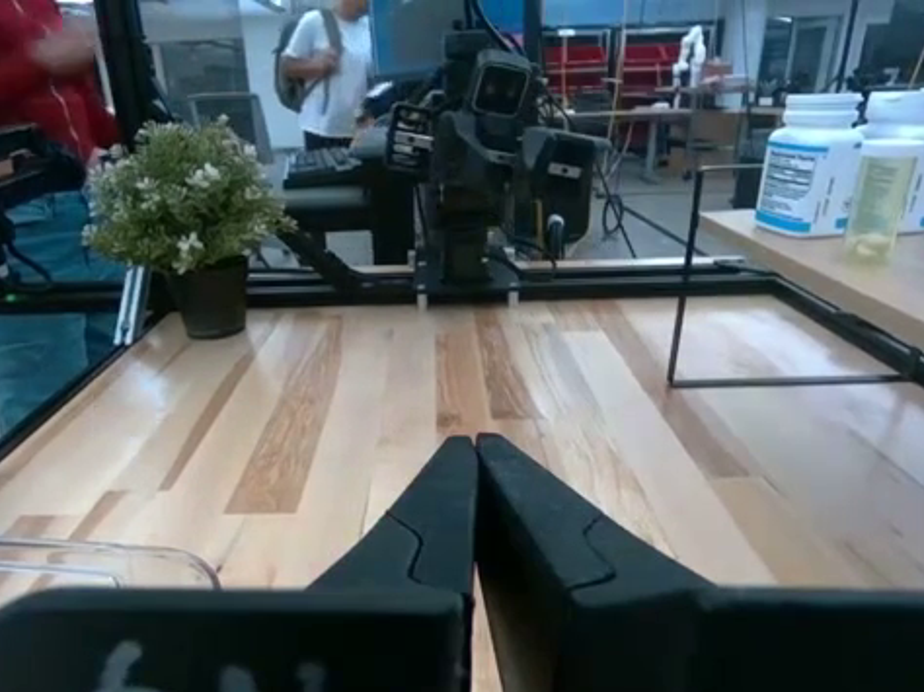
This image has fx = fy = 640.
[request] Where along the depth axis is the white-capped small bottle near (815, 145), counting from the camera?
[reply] ~37.4 cm
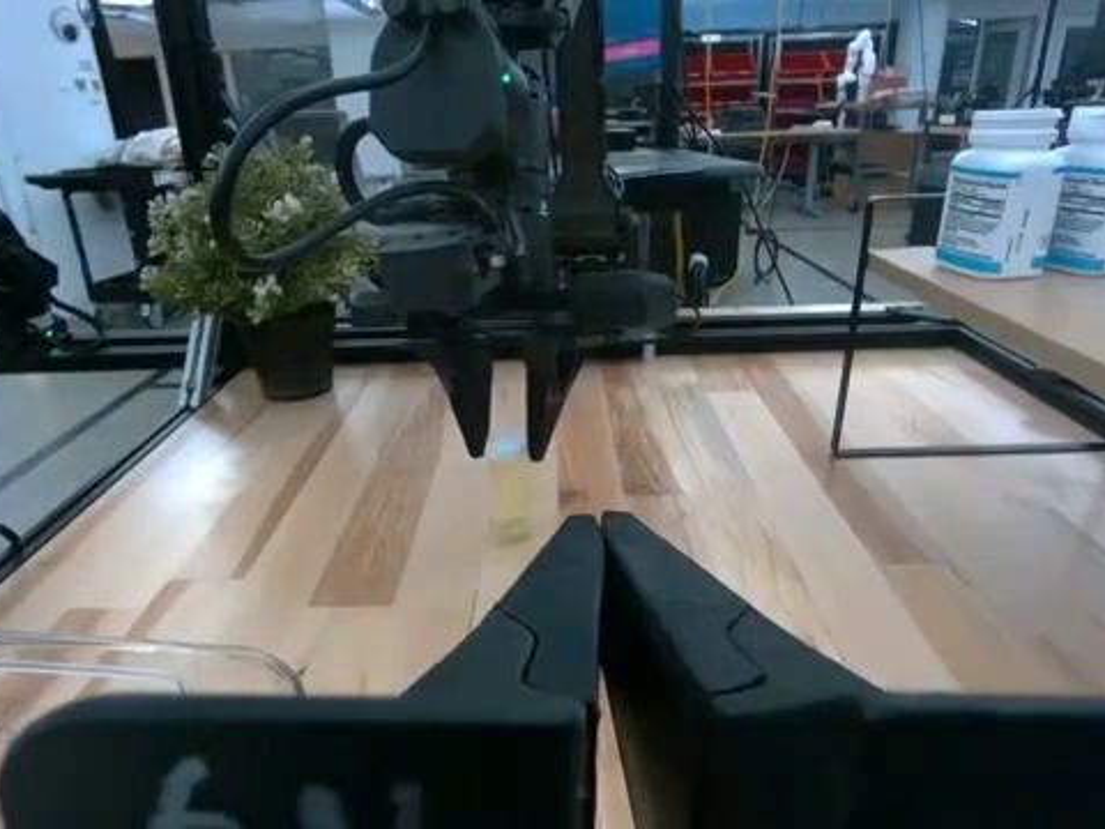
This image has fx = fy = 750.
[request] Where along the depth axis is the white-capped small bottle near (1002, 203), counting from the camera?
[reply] ~38.0 cm
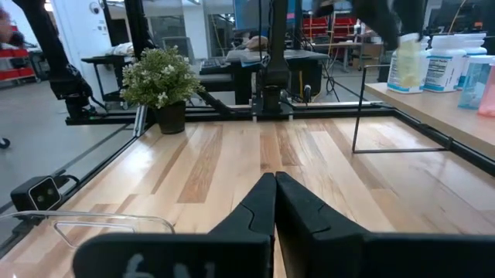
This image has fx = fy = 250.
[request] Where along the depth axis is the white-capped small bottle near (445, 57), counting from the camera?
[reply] ~37.3 cm
